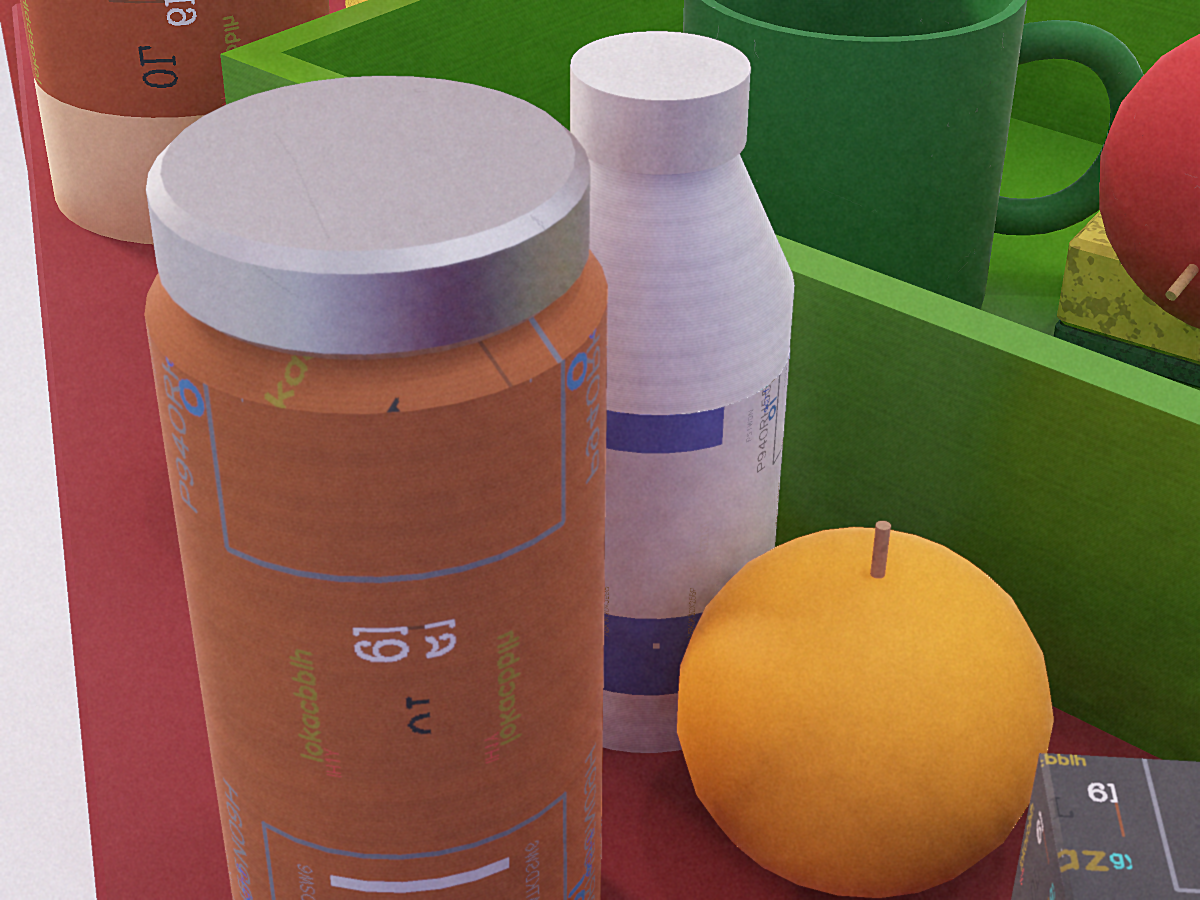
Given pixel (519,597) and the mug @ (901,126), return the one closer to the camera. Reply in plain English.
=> Of pixel (519,597) and the mug @ (901,126), nearest the camera position is pixel (519,597).
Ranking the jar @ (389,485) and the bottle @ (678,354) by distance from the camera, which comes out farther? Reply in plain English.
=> Of the jar @ (389,485) and the bottle @ (678,354), the one with the larger depth is the bottle.
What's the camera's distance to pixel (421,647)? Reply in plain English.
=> The distance from the camera to pixel (421,647) is 24.5cm.
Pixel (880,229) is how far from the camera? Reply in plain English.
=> Judging by eye, pixel (880,229) is 45.3cm from the camera.
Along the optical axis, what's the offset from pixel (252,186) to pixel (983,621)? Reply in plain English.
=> The difference in camera distance, pixel (983,621) minus pixel (252,186), is 7.3cm.
